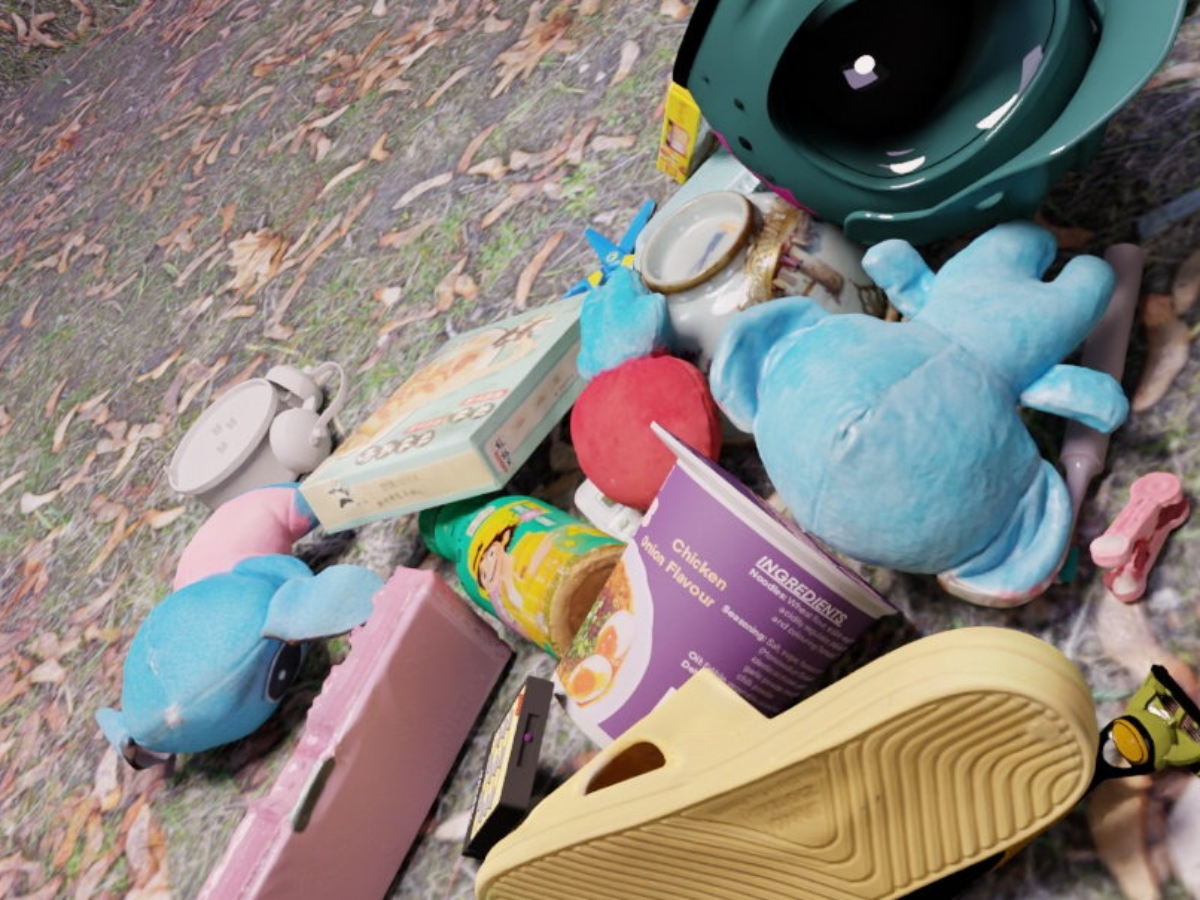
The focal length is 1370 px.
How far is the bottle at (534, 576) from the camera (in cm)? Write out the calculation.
Endpoints: (421, 511), (592, 606)
Real size ≈ 10.7 cm
Size in pixels = √((592 − 421)² + (606 − 511)²) = 196 px
Distance from the camera = focal length × real size ÷ size in pixels = 1370 × 10.7 ÷ 196 = 74.8 cm
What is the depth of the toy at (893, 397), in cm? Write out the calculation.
Endpoints: (713, 397), (1127, 400)
Real size ≈ 18.6 cm
Size in pixels = √((1127 − 713)² + (400 − 397)²) = 414 px
Distance from the camera = focal length × real size ÷ size in pixels = 1370 × 18.6 ÷ 414 = 61.6 cm
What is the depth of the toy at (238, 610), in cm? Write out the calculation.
Endpoints: (313, 516), (100, 729)
Real size ≈ 18.9 cm
Size in pixels = √((313 − 100)² + (729 − 516)²) = 301 px
Distance from the camera = focal length × real size ÷ size in pixels = 1370 × 18.9 ÷ 301 = 86.0 cm
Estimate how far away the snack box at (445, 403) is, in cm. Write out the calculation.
Endpoints: (330, 532), (580, 293)
Real size ≈ 21.6 cm
Size in pixels = √((580 − 330)² + (532 − 293)²) = 346 px
Distance from the camera = focal length × real size ÷ size in pixels = 1370 × 21.6 ÷ 346 = 85.5 cm
